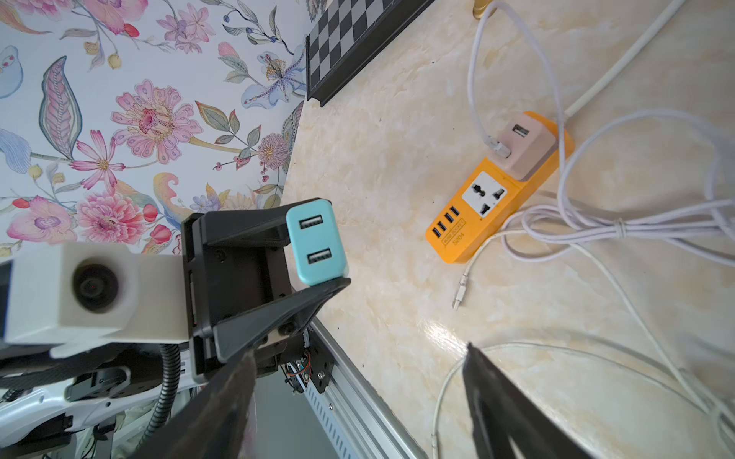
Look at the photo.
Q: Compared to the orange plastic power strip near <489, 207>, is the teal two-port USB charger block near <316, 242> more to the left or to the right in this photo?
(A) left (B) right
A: A
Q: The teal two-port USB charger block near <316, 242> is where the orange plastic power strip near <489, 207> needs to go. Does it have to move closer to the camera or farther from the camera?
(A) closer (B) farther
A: A
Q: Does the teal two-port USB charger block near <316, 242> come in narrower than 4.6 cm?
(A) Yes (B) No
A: A
